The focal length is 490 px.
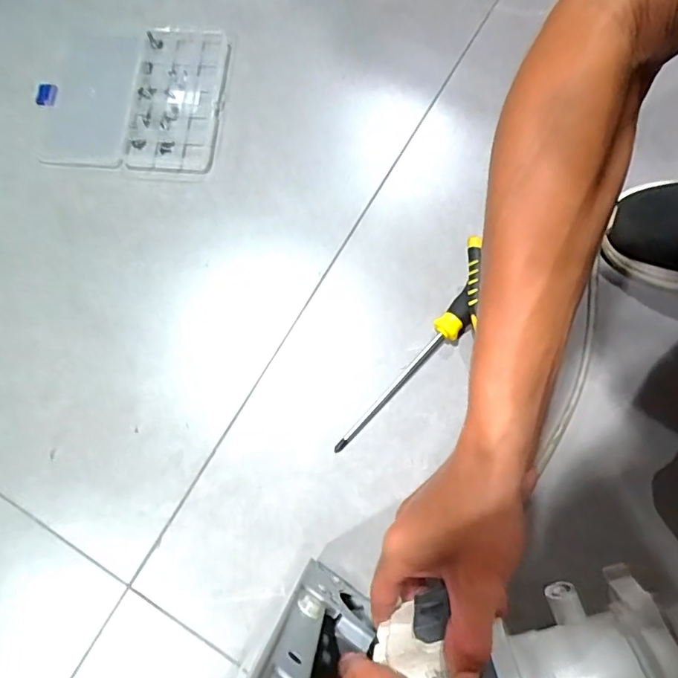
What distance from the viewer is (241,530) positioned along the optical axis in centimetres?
44.2

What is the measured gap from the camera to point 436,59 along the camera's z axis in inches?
24.09

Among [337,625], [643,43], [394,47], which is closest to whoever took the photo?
[643,43]

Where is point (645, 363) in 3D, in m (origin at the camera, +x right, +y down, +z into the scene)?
(0.290, 0.023, 0.466)

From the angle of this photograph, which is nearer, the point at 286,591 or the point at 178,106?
the point at 286,591

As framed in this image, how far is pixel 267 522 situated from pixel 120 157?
1.331 feet

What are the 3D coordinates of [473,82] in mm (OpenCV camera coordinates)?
(152, -291, 558)

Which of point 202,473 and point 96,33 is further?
point 96,33

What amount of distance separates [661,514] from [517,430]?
308 millimetres

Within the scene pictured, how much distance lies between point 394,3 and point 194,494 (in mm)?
608

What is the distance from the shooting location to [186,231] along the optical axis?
516 mm

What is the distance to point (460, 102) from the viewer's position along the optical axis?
55.2 cm

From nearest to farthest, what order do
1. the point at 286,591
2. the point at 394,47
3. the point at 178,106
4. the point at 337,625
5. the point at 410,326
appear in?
the point at 337,625 < the point at 286,591 < the point at 410,326 < the point at 178,106 < the point at 394,47

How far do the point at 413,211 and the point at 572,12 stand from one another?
0.30 m

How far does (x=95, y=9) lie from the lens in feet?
1.97

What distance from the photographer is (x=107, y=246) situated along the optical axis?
0.51 meters

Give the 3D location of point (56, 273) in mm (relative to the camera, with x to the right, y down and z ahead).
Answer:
(-288, -66, 502)

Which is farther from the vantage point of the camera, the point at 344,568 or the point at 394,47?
the point at 394,47

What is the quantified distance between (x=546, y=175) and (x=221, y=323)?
0.35 metres

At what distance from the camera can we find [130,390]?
485 millimetres

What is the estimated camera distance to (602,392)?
0.46 m

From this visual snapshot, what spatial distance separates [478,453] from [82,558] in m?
0.39

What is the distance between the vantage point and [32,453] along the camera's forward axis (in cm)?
46.9
